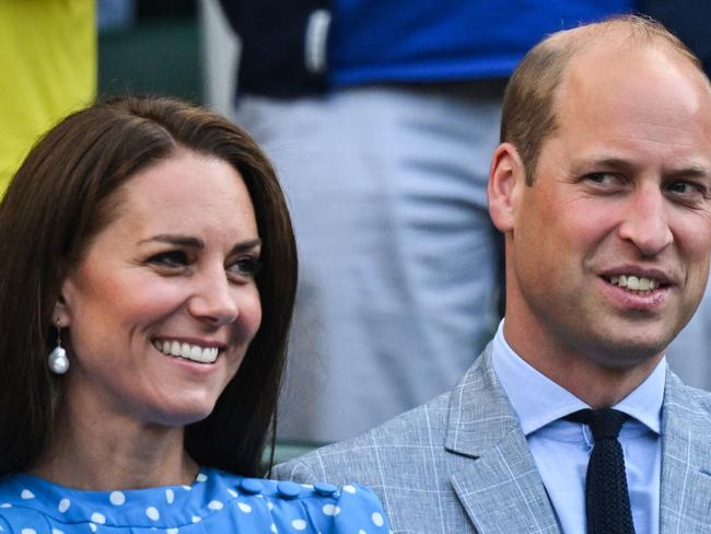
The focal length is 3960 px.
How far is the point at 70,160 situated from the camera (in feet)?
20.9

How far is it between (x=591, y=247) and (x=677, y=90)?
34 centimetres

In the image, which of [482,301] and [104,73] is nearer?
[482,301]

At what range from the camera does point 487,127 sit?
8625 millimetres

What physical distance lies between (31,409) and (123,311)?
23cm

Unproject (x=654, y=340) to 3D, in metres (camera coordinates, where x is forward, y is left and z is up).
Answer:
(6.73, -0.51, -0.13)

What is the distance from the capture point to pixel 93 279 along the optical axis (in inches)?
247

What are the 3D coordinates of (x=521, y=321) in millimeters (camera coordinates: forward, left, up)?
(7047, -295, -96)

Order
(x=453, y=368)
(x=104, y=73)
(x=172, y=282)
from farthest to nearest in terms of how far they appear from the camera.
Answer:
(x=104, y=73), (x=453, y=368), (x=172, y=282)

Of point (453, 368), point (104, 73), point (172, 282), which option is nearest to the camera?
point (172, 282)

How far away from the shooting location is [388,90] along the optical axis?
8.54 meters

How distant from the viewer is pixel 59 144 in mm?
6426

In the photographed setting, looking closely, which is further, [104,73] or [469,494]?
[104,73]

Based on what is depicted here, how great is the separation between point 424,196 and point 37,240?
238 cm

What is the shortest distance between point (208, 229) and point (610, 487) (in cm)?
85

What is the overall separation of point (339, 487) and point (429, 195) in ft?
5.97

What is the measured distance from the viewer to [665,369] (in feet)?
23.3

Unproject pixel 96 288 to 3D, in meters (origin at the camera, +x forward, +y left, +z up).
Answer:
(6.26, 0.41, -0.03)

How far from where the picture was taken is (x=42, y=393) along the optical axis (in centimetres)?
632

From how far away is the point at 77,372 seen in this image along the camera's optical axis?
640cm

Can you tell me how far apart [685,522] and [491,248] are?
206 cm

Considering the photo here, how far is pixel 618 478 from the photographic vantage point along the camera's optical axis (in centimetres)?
669

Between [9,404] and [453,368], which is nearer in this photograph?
[9,404]
